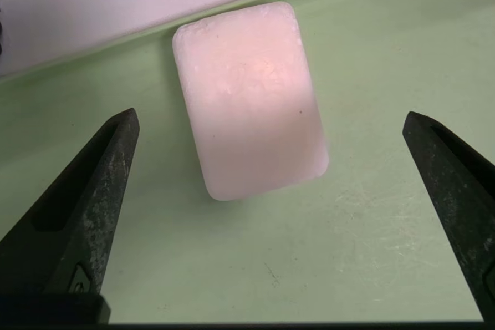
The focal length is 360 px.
The overall length of the white soap bar near [239, 51] works out to 85 mm.
The distance from the camera to the white soap bar near [239, 51] is 166 mm.
The white soap bar near [239, 51] has a width of 59 mm.
